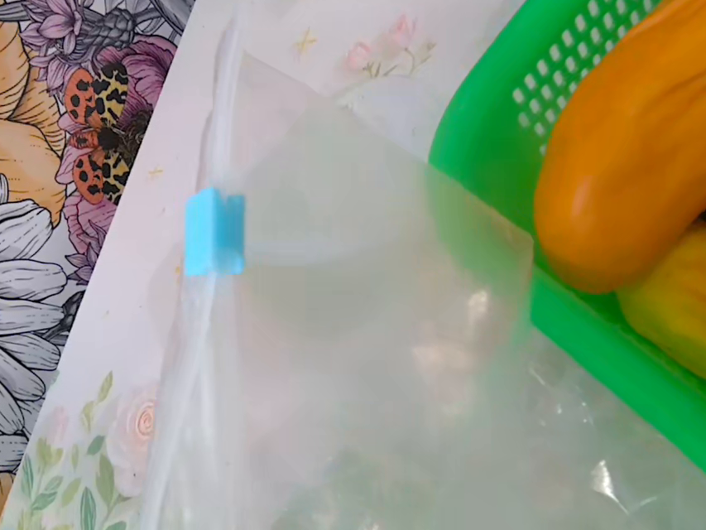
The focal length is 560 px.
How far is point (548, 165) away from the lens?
25.3 centimetres

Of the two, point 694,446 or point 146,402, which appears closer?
point 694,446

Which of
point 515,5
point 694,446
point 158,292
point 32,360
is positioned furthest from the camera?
point 32,360

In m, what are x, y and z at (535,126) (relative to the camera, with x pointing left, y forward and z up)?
(-0.084, 0.295, 0.060)

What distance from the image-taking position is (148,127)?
59.2 centimetres

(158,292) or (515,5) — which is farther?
(158,292)

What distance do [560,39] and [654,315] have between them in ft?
0.407

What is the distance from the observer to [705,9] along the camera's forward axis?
0.224 metres

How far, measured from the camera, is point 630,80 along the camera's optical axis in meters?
0.231

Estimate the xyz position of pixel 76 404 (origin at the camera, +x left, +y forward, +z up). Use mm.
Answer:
(279, 512, -130)

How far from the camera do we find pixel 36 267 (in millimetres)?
566

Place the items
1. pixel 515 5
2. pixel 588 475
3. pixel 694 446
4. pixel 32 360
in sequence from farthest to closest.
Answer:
pixel 32 360, pixel 515 5, pixel 588 475, pixel 694 446

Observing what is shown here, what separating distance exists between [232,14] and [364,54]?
0.199 meters

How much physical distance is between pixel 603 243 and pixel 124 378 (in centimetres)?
40.7

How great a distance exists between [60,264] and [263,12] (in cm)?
32.8

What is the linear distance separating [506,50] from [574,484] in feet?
0.640

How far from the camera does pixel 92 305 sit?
1.813ft

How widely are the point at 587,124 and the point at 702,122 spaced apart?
0.117 feet

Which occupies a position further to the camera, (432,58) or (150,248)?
(150,248)

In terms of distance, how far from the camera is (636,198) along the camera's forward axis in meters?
0.234

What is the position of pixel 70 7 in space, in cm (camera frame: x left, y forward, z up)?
(29.8, 57.5, 25.0)

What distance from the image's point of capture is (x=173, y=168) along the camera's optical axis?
1.787 feet

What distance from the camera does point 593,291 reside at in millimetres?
256
